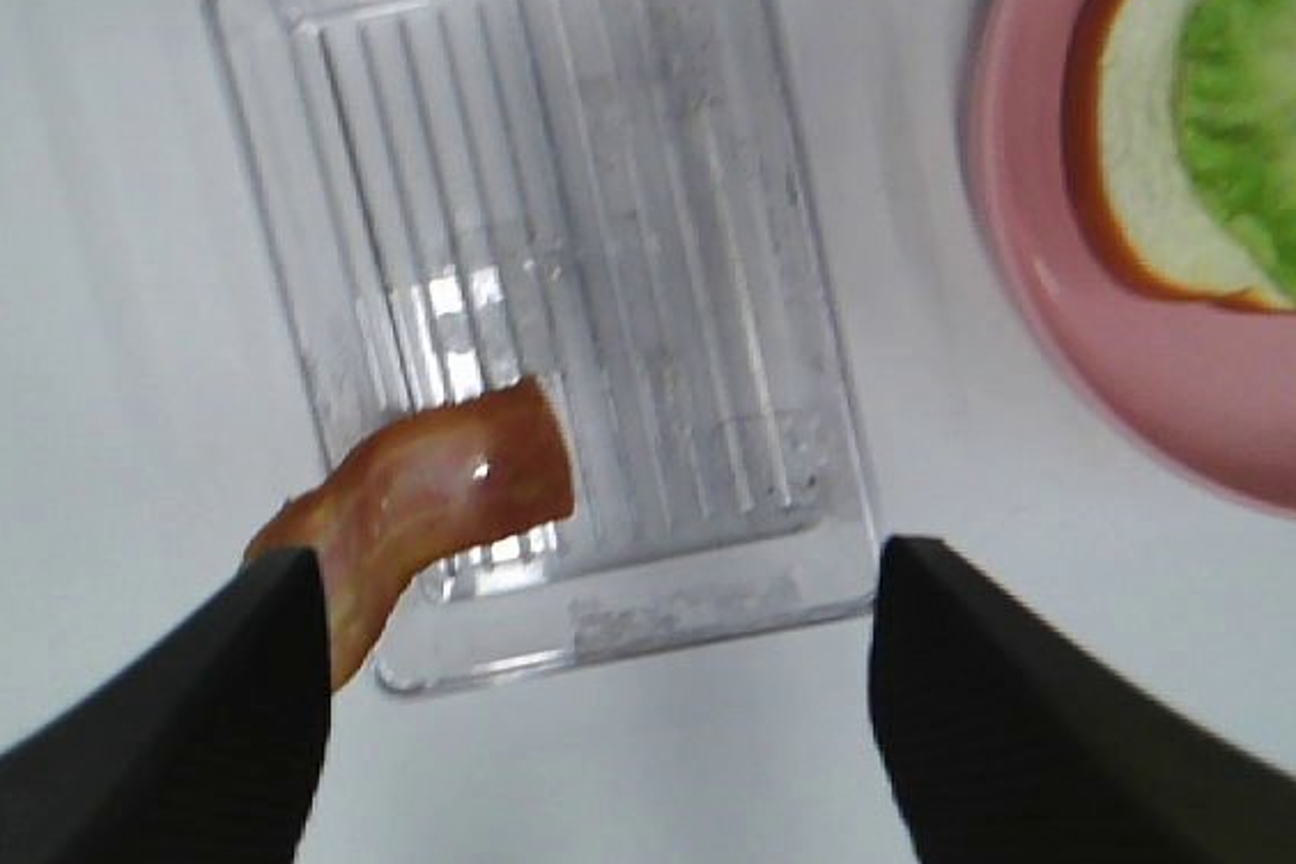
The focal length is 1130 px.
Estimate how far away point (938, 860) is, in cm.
10.4
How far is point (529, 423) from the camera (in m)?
0.320
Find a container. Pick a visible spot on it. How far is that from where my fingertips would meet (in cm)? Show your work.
Where the fingertips would meet: pixel (595, 622), depth ≈ 12.1 cm
Container: pixel (511, 88), depth ≈ 31.6 cm
Forward = object depth − fingertip depth = 31.6 − 12.1 = 19.5 cm
Right of the fingertips ≈ -2.4 cm
Down from the fingertips ≈ -9.7 cm
Distance = √(forward² + right² + down²) = √(19.5² + (-2.4)² + (-9.7)²) = 21.9 cm
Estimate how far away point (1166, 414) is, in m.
0.313
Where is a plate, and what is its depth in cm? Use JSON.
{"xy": [1225, 391], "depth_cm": 31.7}
